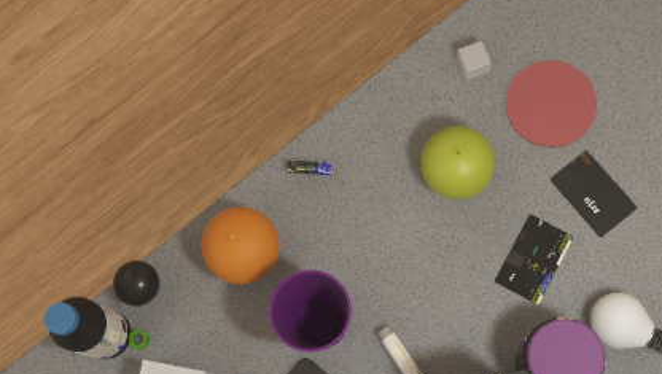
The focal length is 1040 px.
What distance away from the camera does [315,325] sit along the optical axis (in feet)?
3.69

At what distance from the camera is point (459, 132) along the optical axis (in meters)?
1.10

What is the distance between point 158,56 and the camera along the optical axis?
6.490 ft

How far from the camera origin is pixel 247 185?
117.5cm

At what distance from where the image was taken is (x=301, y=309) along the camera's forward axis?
1.13 metres

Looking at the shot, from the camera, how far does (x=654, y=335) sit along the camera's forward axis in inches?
41.61

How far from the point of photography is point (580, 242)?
3.693ft

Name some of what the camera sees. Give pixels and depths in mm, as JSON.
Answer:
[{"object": "card", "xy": [592, 193], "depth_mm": 1137}, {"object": "cup", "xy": [311, 311], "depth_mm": 1130}]
